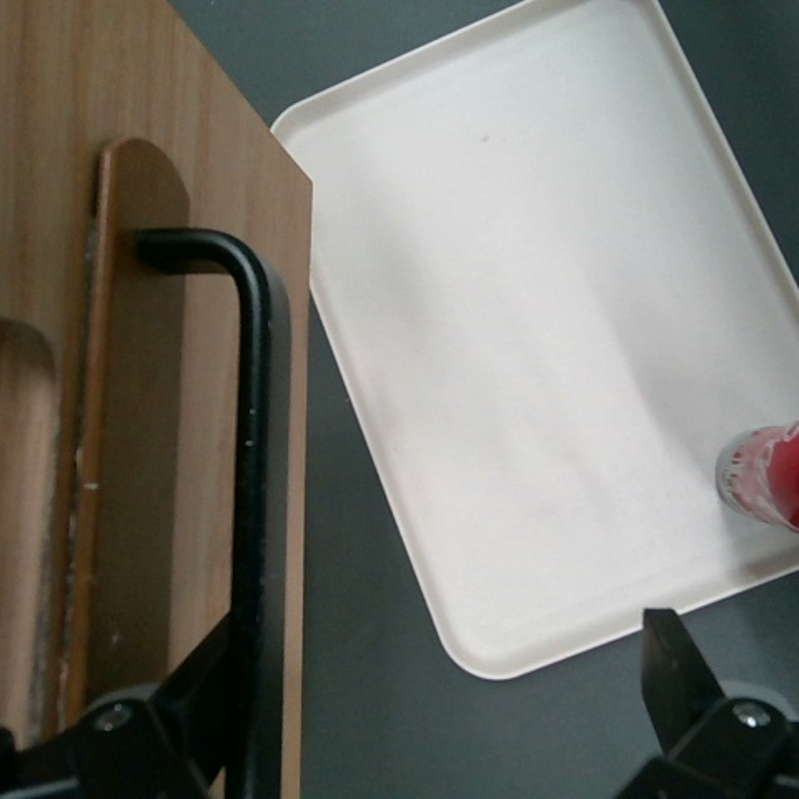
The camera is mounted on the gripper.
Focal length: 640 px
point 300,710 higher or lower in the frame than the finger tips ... Lower.
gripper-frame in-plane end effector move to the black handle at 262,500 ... Left by 3.3 cm / up by 3.8 cm.
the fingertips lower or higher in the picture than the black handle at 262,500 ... Lower.
